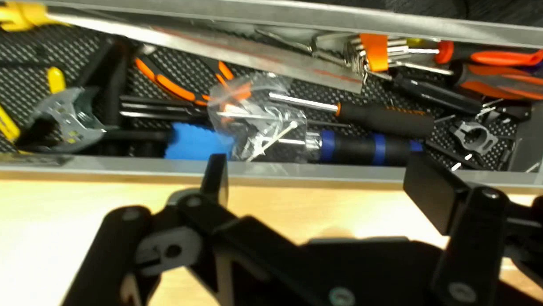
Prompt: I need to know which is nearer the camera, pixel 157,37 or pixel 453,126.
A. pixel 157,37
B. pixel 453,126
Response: A

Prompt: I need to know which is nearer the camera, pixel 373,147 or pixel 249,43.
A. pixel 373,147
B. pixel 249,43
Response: B

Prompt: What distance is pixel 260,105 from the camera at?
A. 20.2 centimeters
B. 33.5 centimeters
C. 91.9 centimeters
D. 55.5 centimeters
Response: B

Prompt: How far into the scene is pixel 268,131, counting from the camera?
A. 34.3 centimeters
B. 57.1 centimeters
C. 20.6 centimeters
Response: A

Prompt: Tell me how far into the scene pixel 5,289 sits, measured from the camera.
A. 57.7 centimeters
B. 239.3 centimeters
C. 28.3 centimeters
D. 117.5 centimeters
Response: C

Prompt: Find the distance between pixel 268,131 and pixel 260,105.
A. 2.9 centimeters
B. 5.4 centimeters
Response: A

